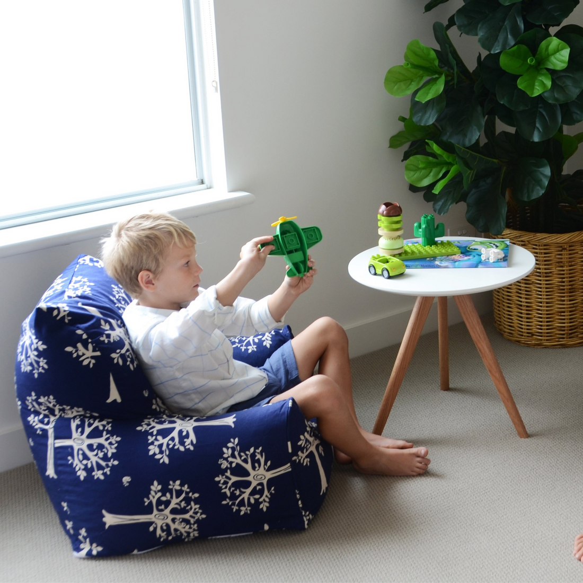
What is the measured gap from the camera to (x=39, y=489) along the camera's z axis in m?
1.86

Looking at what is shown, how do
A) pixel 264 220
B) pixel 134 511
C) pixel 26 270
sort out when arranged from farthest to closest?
pixel 264 220 → pixel 26 270 → pixel 134 511

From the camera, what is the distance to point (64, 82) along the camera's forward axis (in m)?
1.98

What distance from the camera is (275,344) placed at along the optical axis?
197cm

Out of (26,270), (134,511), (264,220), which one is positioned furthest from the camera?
(264,220)

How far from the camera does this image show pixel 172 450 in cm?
150

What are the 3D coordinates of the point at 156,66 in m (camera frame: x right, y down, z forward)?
(-0.44, -0.73, 2.12)

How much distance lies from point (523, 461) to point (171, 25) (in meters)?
1.70

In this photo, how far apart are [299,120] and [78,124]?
0.72 m

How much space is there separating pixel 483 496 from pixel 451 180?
43.7 inches

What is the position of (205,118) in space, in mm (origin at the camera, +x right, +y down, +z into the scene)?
(-282, -566, 2158)

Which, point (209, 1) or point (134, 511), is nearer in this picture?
point (134, 511)

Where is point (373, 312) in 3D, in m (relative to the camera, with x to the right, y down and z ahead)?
(0.33, 0.08, 2.61)

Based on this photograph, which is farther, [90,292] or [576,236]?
[576,236]

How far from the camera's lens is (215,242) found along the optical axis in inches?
84.9

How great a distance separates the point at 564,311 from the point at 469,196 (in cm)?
59

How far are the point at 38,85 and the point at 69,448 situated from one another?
3.56ft

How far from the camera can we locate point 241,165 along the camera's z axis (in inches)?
84.7

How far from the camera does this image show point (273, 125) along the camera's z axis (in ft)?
7.16

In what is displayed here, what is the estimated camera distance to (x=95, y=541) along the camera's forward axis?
1.55 metres

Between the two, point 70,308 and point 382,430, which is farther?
point 382,430

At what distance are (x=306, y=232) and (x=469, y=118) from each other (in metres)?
0.86

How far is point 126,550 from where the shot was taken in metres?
1.56
